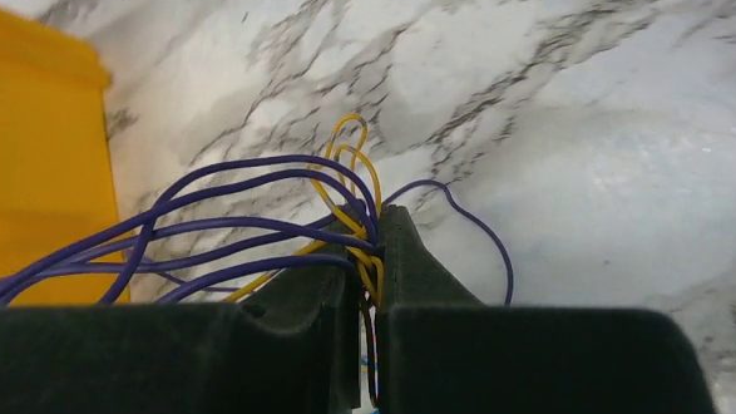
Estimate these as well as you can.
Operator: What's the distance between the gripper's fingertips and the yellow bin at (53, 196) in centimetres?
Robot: 15.9 centimeters
